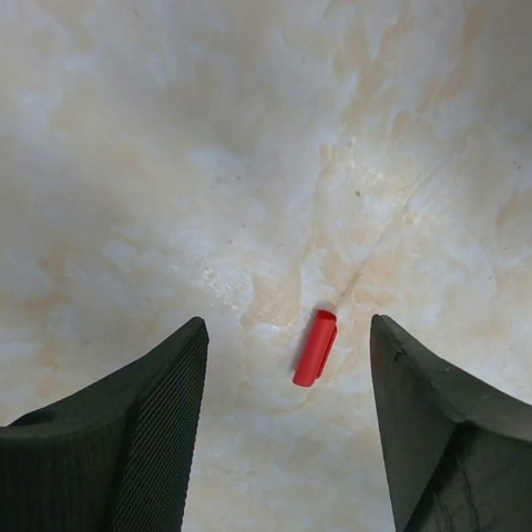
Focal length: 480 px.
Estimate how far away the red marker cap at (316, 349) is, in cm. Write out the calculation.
Actual size ≈ 4.2 cm
Opposite edges: (304, 386), (330, 313)
Apparent size = sqrt((330 - 304)^2 + (386 - 313)^2) = 77 px
Distance = focal length * actual size / apparent size = 480 * 4.2 / 77 = 26.2 cm
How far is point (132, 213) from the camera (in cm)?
22.8
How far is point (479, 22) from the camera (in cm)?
20.4
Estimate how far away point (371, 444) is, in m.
0.28
